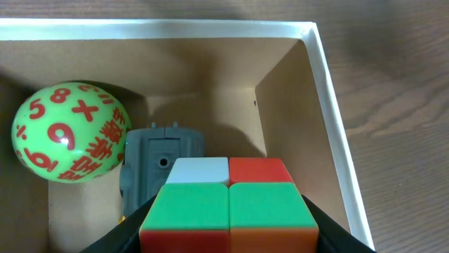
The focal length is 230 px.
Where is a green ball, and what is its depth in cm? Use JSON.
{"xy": [72, 123], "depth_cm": 12.3}
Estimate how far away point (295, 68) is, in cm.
14.9
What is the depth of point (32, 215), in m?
0.15
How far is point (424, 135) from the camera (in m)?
0.27
